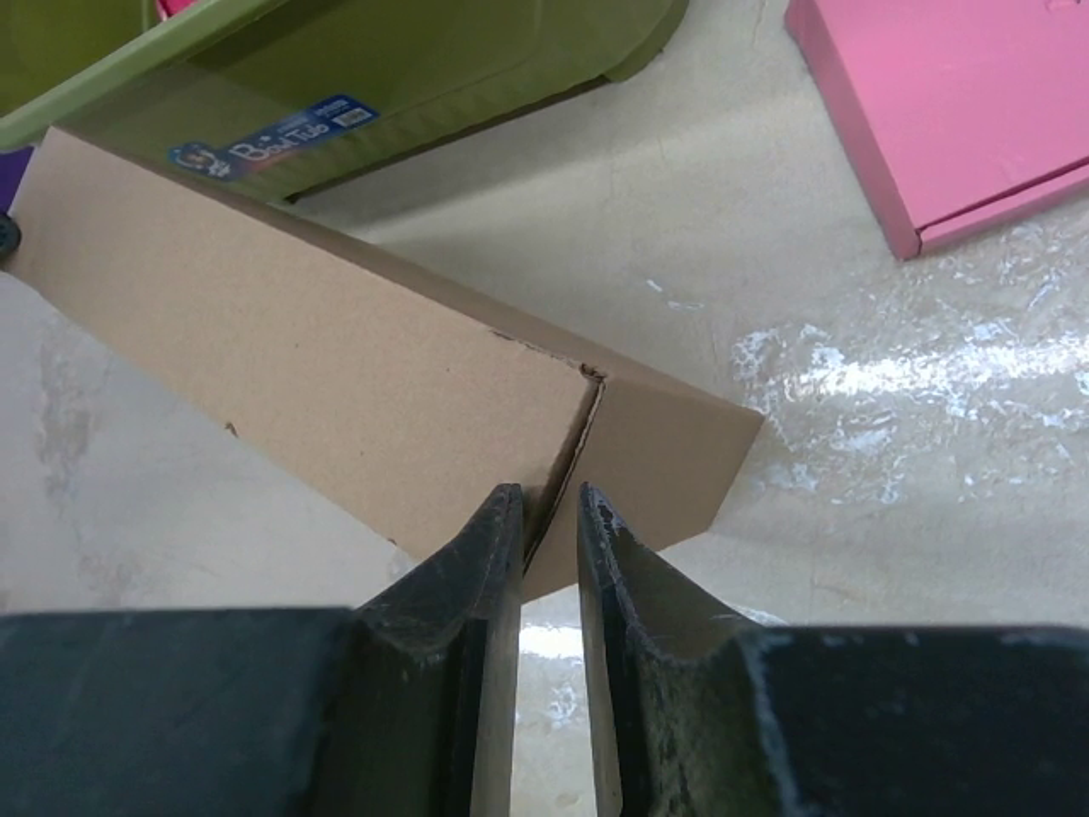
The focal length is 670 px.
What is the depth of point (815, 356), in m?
0.294
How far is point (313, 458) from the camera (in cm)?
17.5
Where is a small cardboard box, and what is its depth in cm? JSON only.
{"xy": [405, 392], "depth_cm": 16.4}
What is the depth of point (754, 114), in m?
0.310
